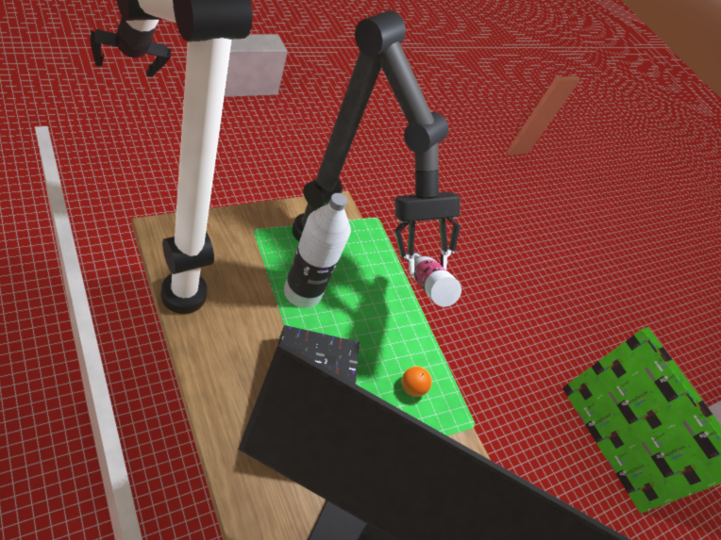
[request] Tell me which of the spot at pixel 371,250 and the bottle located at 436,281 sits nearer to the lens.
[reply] The bottle located at 436,281
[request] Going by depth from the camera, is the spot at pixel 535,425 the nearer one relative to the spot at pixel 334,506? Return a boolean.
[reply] False
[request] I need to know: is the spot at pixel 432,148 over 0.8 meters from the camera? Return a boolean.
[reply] True
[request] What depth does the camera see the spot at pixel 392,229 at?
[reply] 2.80 meters
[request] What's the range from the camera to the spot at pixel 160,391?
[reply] 2.01 meters
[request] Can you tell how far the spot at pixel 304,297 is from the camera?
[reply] 1.24 meters
